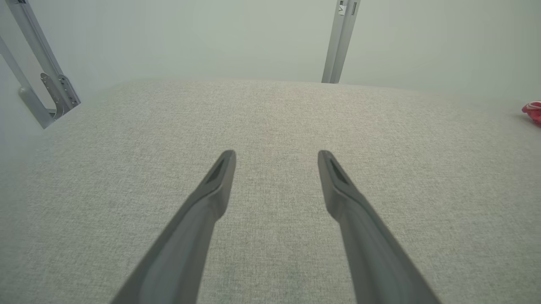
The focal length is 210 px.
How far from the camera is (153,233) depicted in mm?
173

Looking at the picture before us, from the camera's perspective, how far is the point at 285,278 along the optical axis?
15.5 centimetres

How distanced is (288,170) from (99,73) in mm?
819

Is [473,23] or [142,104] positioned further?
[473,23]

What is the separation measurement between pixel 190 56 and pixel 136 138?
1.661ft

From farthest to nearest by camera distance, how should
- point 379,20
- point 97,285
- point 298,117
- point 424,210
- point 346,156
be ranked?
point 379,20, point 298,117, point 346,156, point 424,210, point 97,285

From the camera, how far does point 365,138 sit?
0.275 m

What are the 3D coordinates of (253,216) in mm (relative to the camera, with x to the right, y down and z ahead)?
(-15, 62, 187)

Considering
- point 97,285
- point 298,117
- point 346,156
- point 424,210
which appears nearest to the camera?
point 97,285

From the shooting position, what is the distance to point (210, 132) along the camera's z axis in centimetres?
27.1

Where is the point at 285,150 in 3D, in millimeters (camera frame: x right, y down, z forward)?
(18, 3, 250)

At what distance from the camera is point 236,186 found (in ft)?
0.686

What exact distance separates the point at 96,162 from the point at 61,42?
2.291ft

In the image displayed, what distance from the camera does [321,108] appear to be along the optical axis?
331 millimetres

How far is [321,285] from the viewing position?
0.500 ft

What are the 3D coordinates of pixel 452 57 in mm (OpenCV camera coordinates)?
(639, -320, 695)

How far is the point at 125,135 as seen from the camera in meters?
0.262

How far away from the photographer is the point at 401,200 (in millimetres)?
205

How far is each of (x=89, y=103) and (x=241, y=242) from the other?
339 mm

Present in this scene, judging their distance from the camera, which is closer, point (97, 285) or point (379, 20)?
point (97, 285)

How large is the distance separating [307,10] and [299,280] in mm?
666

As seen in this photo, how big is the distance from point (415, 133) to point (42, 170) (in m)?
0.464

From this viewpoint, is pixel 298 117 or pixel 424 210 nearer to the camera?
pixel 424 210
